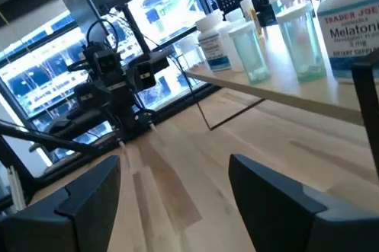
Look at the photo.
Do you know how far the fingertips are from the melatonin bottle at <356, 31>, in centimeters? approx. 14.6 cm
